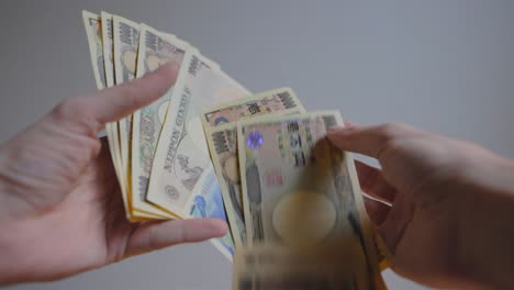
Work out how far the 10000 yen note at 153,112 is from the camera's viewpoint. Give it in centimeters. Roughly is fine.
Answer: 42 cm.
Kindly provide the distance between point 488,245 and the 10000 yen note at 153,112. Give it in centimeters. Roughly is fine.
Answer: 26 cm.
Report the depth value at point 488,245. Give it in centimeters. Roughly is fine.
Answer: 33 cm.
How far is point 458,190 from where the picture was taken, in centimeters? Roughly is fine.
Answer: 34 cm.
